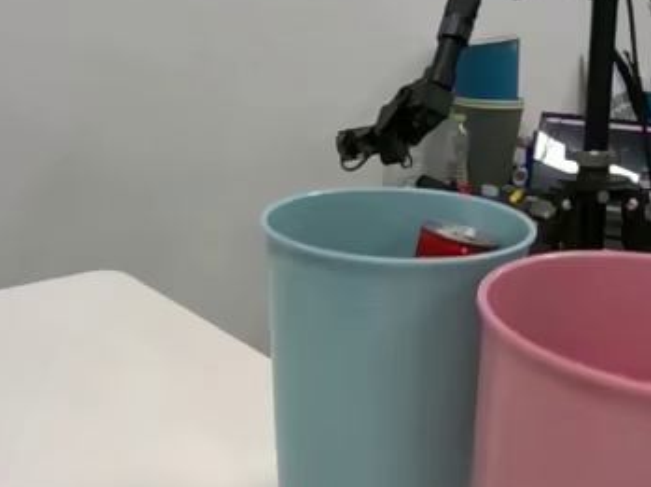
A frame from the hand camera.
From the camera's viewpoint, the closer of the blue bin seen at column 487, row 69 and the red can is the red can.
